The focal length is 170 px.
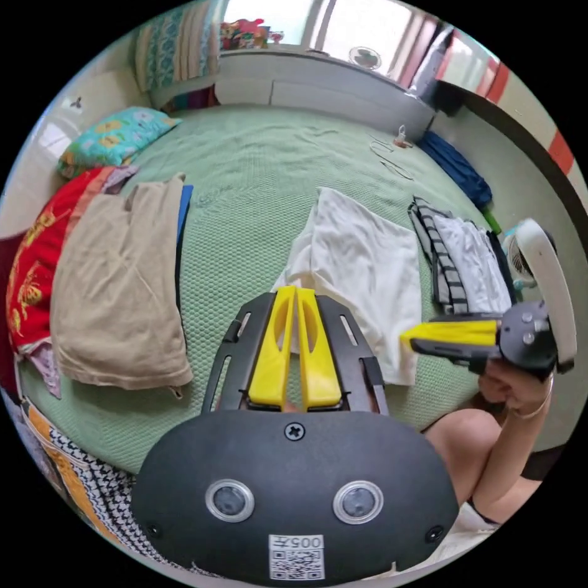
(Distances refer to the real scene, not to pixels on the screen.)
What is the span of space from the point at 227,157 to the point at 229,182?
0.175 meters

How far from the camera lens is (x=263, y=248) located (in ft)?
1.040

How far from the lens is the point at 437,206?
1.793 ft

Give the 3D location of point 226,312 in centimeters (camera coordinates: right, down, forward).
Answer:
(-10.7, 2.9, 26.3)

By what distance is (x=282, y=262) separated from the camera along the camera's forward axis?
31.0 centimetres

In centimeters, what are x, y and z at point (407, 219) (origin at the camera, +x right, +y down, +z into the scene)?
(35.3, -23.7, 45.2)

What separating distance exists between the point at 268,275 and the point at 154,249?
195mm

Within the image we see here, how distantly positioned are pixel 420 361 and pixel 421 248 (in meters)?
0.315

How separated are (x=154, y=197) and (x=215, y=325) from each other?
31.1 centimetres

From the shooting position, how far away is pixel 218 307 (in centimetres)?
26.4

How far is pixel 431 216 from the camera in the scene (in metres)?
0.399

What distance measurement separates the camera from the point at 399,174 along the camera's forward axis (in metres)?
0.601

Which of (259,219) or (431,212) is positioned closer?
(259,219)

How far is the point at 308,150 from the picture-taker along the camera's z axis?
1.728 feet

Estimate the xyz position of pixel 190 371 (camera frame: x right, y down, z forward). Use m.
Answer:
(-0.150, 0.110, 0.210)

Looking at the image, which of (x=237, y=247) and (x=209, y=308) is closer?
(x=209, y=308)

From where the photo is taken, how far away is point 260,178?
15.90 inches

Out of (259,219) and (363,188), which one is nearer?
(259,219)

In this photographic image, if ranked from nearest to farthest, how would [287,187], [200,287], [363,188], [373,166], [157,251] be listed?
[157,251], [200,287], [287,187], [363,188], [373,166]

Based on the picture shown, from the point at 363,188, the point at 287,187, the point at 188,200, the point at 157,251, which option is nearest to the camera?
the point at 157,251

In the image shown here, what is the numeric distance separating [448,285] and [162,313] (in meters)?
0.582

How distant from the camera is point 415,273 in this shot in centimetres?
34.7

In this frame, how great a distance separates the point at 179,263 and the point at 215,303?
0.358 ft
